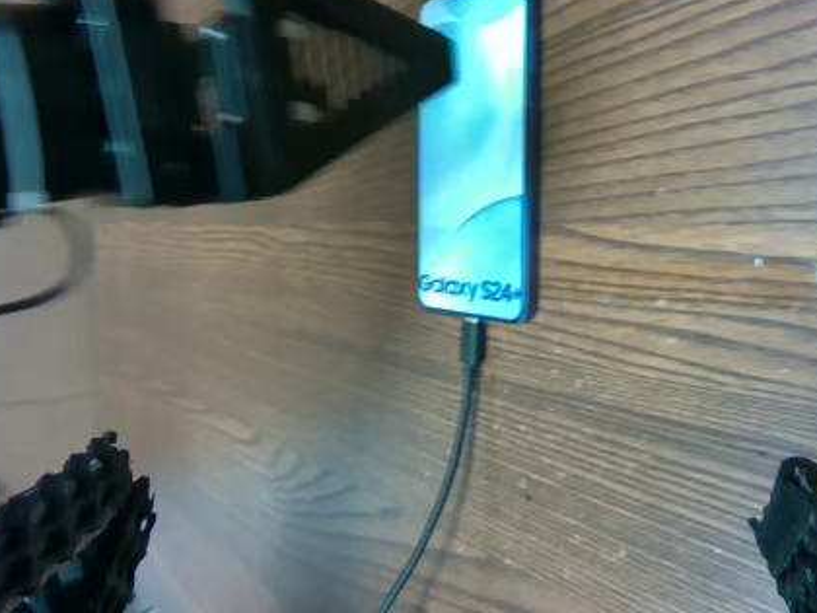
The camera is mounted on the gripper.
How much higher or lower than the tool line is the phone, as seen by the wrist camera (m)? Digits only. Use signs: + is up.
Answer: 0.009
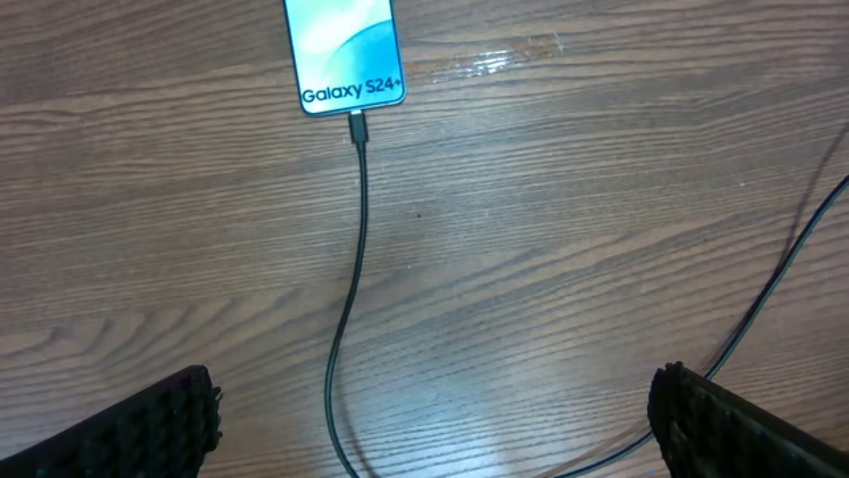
How much higher or lower than the tool line is the phone, as seen by the wrist camera (m)? Digits only. Count up as positive.
Answer: 0.068
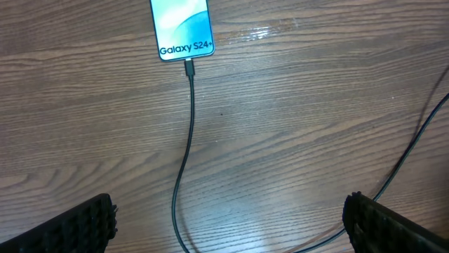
How much higher or lower than the tool line is the phone, as seen by the wrist camera (m)? Digits only. Positive means up.
Answer: 0.068
